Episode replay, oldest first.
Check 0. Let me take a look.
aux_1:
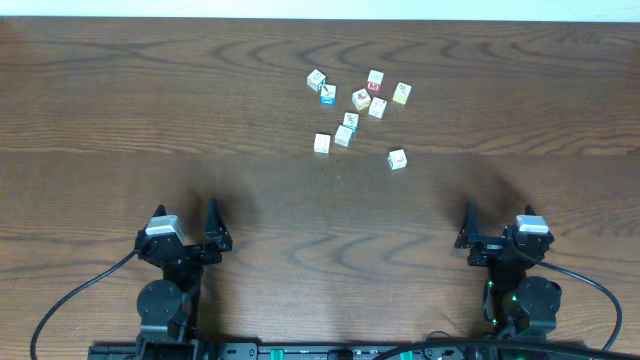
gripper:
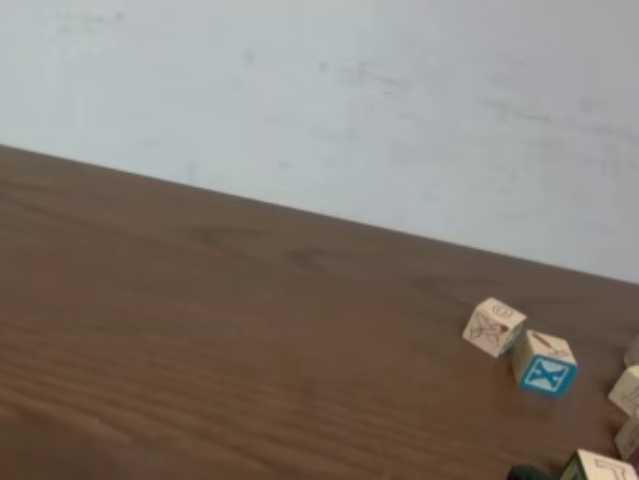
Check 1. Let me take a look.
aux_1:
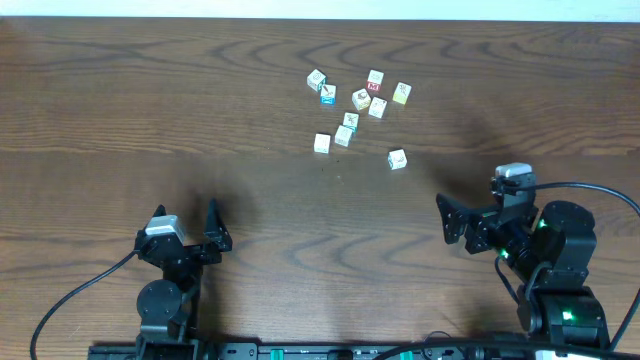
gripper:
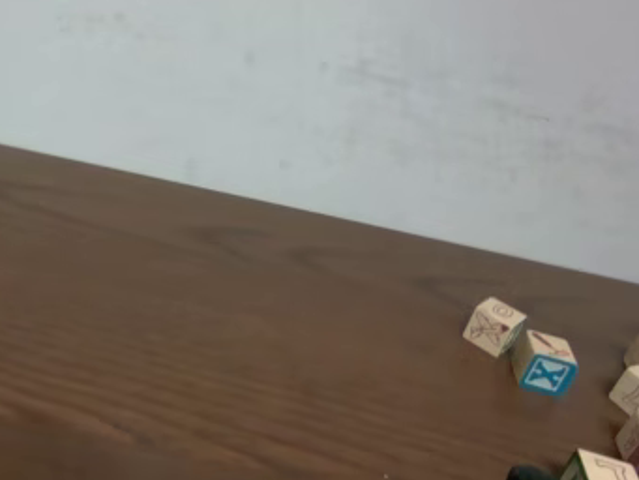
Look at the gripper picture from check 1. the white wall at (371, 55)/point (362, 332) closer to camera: point (362, 332)
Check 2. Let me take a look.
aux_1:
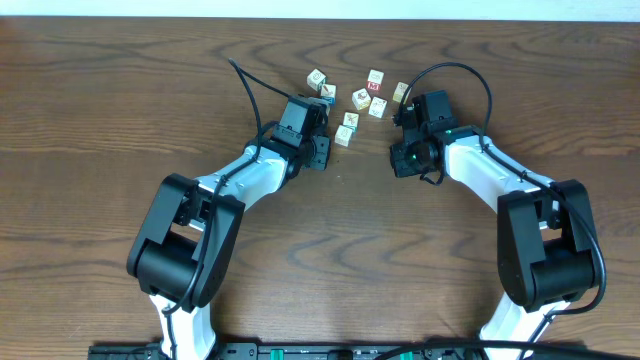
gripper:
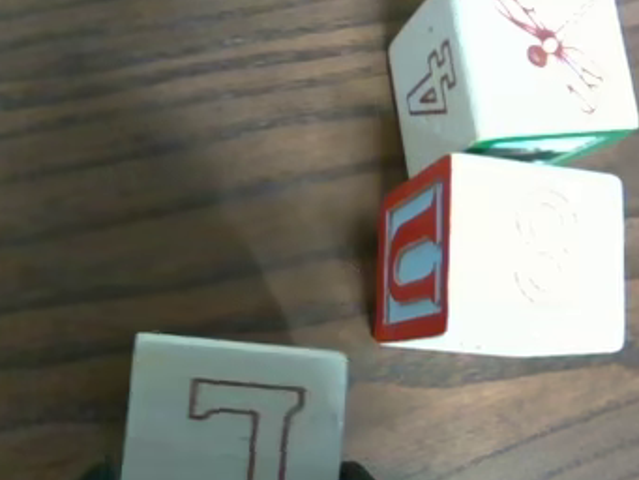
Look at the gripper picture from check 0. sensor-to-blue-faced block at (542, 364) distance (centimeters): 44
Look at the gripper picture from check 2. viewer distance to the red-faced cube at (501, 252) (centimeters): 10
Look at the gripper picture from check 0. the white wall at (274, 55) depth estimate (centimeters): 56
